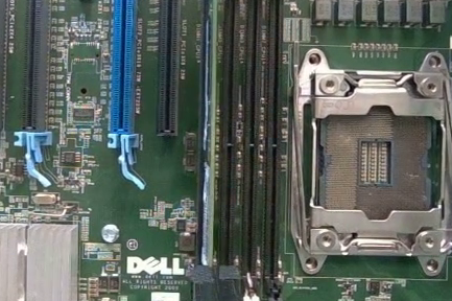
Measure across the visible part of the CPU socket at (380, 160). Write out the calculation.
Actual size ≈ 8.4 cm
Endpoints: (379, 255), (382, 71)
Size in pixels = sqrt((382 - 379)^2 + (255 - 71)^2) = 184 px
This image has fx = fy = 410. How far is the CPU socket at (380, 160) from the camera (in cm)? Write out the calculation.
Depth = focal length * actual size / size in pixels = 410 * 8.4 / 184 = 18.7 cm
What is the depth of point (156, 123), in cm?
19.1
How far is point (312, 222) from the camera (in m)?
0.18
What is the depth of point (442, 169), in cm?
18.6
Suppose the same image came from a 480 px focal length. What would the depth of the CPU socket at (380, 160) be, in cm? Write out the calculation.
Depth = focal length * actual size / size in pixels = 480 * 8.4 / 184 = 21.9 cm
